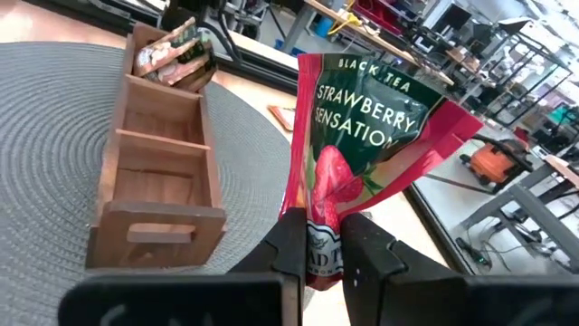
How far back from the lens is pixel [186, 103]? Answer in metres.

0.291 metres

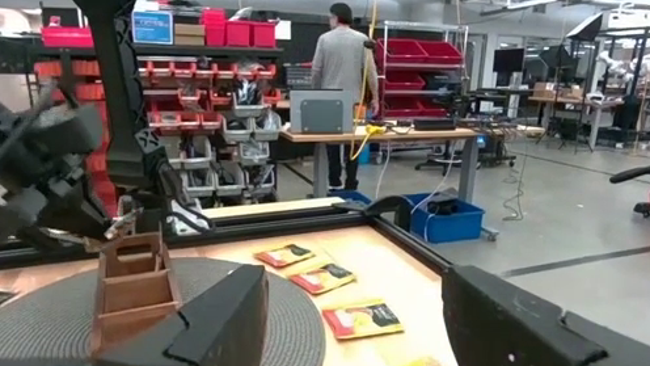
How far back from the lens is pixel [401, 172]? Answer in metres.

4.042 metres

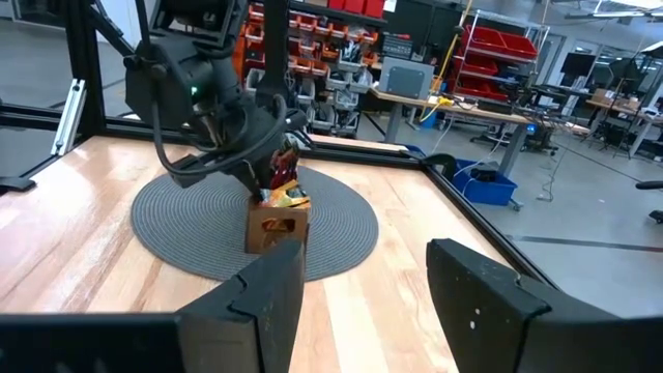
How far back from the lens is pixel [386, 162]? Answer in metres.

0.787 metres

